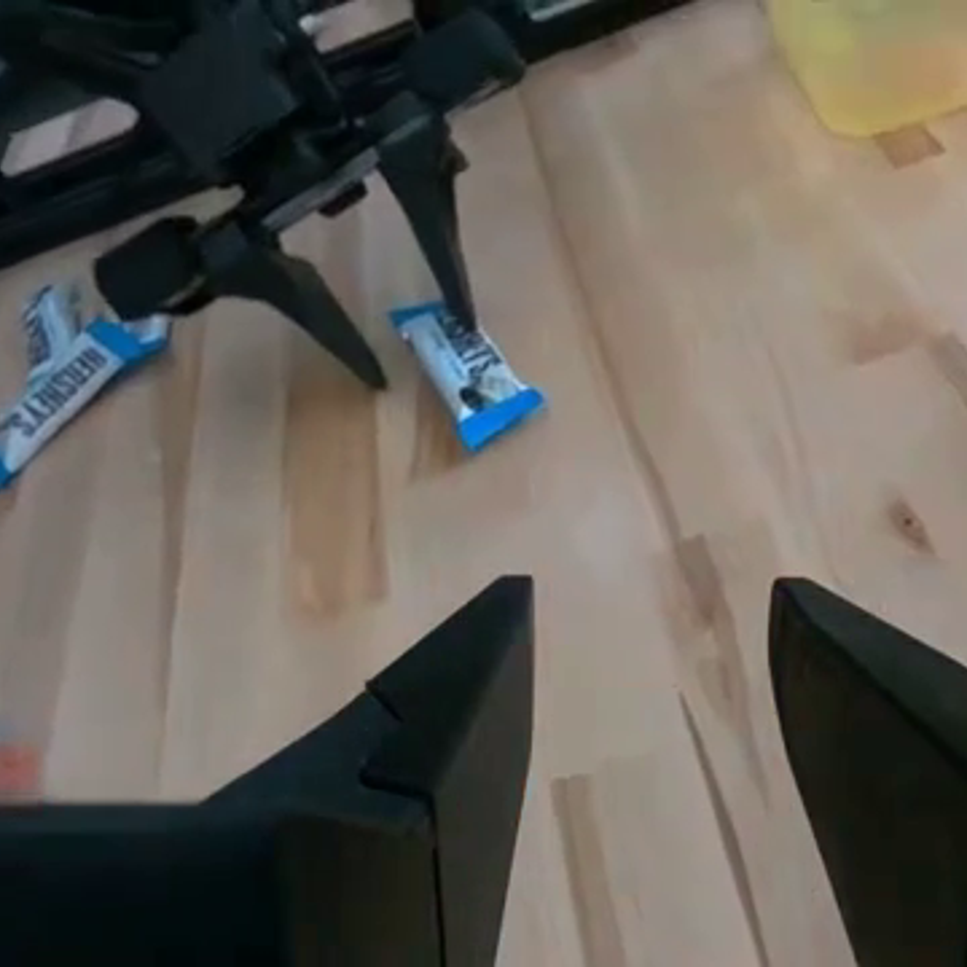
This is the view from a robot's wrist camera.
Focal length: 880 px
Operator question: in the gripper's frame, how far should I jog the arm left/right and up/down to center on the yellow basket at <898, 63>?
Right 11.5cm / up 9.0cm
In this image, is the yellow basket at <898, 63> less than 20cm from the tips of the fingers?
No
